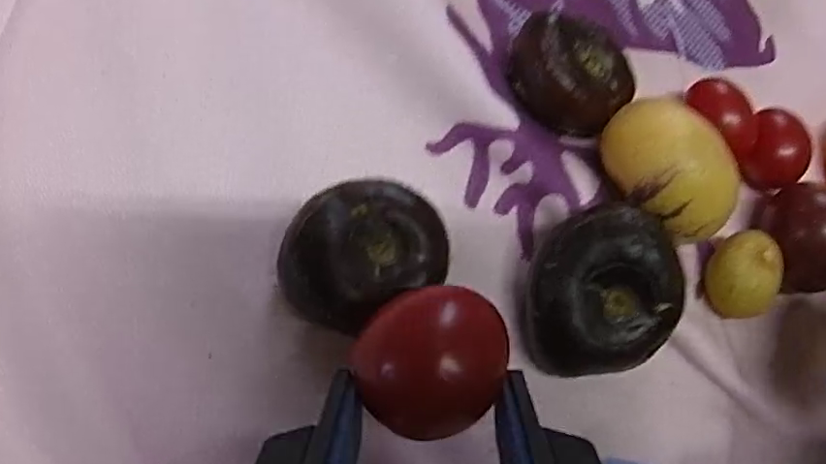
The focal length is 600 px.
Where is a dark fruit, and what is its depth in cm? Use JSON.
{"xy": [368, 242], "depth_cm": 14.5}
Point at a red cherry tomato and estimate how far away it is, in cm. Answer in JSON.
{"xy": [428, 360], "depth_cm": 10.9}
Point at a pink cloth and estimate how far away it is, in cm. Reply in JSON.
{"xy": [18, 93], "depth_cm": 15.1}
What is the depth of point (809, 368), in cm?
18.2
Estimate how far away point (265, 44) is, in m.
0.174
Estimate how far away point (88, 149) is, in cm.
15.3
